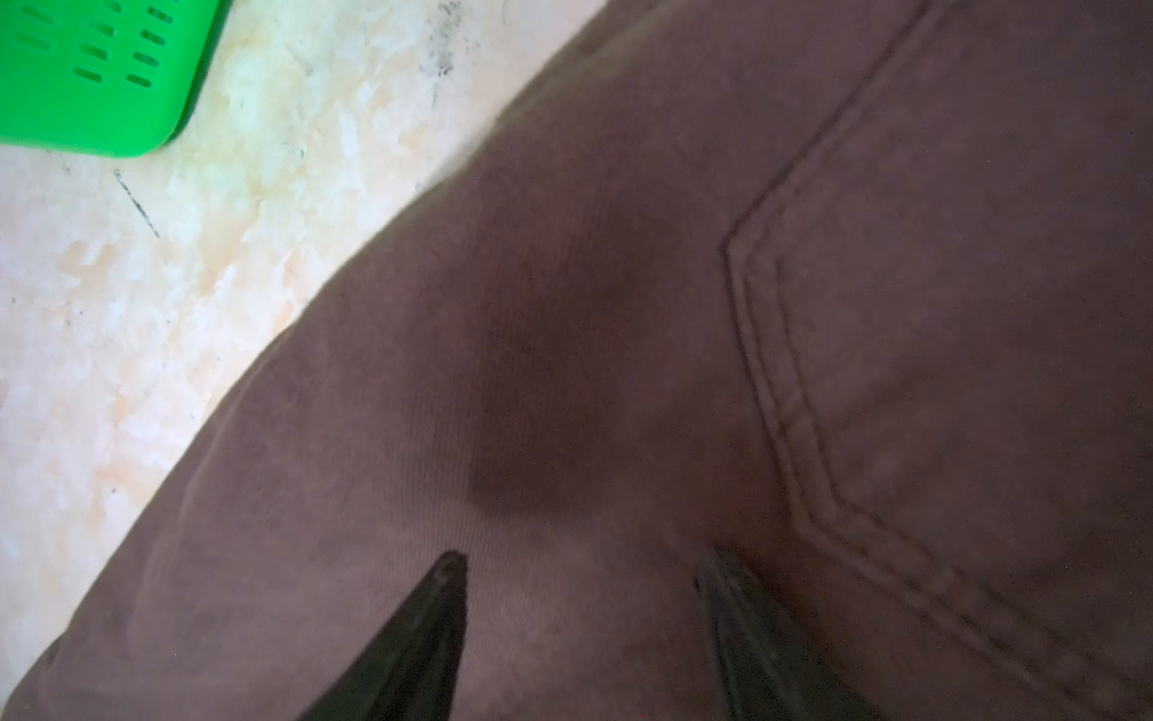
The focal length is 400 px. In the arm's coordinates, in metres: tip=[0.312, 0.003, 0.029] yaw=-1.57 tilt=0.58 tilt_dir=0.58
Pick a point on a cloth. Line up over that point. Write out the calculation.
Cloth: at (762, 306)
Spot straight below the gripper: (600, 556)
Error right in the image ~ 0.040 m
Error up in the image ~ 0.062 m
Image right, in the arm's axes = (cos(yaw), sin(yaw)) = (cos(-1.57), sin(-1.57)) = (0.001, -1.000)
Image up, in the arm's axes = (-sin(yaw), cos(yaw)) = (1.000, 0.001)
Move = error right * image right + error up * image up = 0.040 * (0.001, -1.000) + 0.062 * (1.000, 0.001) = (0.062, -0.040) m
Goal = tip + move = (0.312, 0.003) + (0.062, -0.040) = (0.374, -0.037) m
Distance to move = sqrt(0.062**2 + (-0.040)**2) = 0.074 m
Lined up before moving (within 0.02 m)? 0.074 >= 0.02, so no
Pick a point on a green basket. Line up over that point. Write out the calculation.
Green basket: at (102, 63)
Spot straight below the gripper: (600, 556)
Error right in the image ~ -0.162 m
Error up in the image ~ 0.139 m
Image right, in the arm's axes = (cos(yaw), sin(yaw)) = (cos(-1.57), sin(-1.57)) = (0.001, -1.000)
Image up, in the arm's axes = (-sin(yaw), cos(yaw)) = (1.000, 0.001)
Move = error right * image right + error up * image up = -0.162 * (0.001, -1.000) + 0.139 * (1.000, 0.001) = (0.139, 0.162) m
Goal = tip + move = (0.312, 0.003) + (0.139, 0.162) = (0.451, 0.165) m
Distance to move = sqrt(0.139**2 + 0.162**2) = 0.213 m
Lined up before moving (within 0.02 m)? 0.213 >= 0.02, so no
